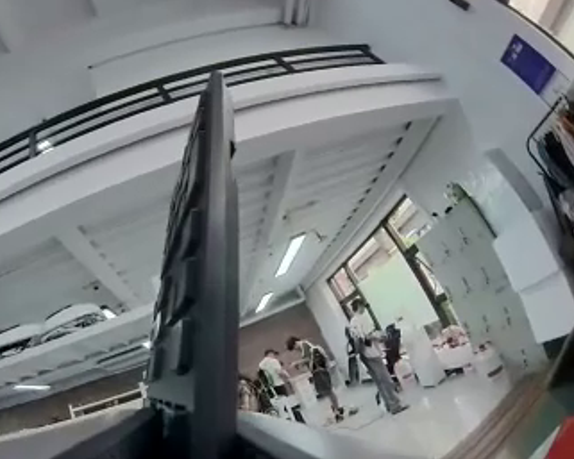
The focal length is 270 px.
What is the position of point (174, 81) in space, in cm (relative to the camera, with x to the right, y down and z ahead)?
(-97.9, -149.5, 238.0)

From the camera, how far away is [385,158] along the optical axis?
12.296 ft

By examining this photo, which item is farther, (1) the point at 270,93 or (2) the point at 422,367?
(2) the point at 422,367

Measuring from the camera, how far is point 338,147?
9.837ft

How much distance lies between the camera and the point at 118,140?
1.514 metres

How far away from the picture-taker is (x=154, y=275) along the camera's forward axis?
303.1 cm

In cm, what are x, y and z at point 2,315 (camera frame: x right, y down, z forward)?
(-311.2, 89.3, 178.8)

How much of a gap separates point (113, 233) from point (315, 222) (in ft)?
9.549

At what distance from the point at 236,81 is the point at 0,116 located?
371.7 centimetres

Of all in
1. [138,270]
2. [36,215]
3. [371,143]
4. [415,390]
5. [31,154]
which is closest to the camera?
[36,215]

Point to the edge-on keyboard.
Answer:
(204, 274)

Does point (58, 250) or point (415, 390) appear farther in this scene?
point (415, 390)

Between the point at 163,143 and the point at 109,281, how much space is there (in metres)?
1.667

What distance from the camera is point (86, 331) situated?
100.5 centimetres

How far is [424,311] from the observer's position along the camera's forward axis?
14.156ft

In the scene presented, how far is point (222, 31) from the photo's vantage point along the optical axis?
343.0 cm

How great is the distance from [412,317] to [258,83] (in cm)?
420.5

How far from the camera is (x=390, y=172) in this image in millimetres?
3871
